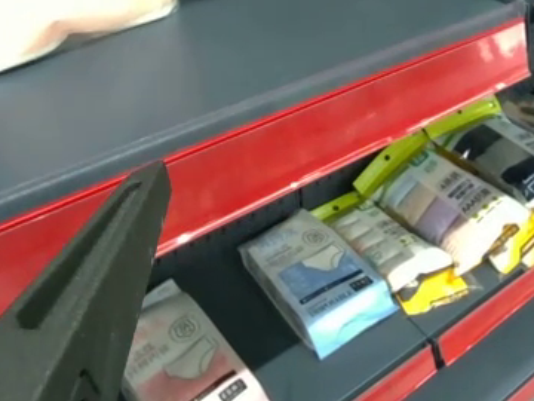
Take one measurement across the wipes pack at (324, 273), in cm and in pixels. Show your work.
True size: about 12.7 cm
Endpoints: (279, 308), (353, 251)
Size in the image = sqrt((353 - 279)^2 + (308 - 251)^2) = 93 px
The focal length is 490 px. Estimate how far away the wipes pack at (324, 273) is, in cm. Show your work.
Distance from the camera = focal length * true size / size in the image = 490 * 12.7 / 93 = 66.9 cm
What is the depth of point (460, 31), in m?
0.304
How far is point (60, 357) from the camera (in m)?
0.077
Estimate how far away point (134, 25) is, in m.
0.319
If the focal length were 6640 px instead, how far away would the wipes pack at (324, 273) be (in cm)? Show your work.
Distance from the camera = focal length * true size / size in the image = 6640 * 12.7 / 93 = 906.8 cm
